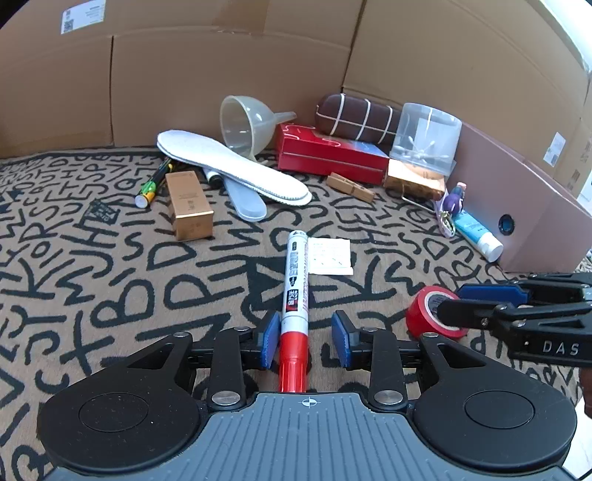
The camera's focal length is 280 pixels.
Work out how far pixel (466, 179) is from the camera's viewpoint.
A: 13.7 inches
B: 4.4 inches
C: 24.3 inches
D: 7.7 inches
A
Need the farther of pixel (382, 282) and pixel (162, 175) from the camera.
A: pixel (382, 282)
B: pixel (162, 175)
B
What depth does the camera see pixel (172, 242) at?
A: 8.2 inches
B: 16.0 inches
A
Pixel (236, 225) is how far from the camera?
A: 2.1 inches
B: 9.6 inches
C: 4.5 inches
B
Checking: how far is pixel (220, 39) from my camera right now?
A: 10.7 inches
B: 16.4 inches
A
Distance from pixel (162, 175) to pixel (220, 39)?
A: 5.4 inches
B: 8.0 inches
B
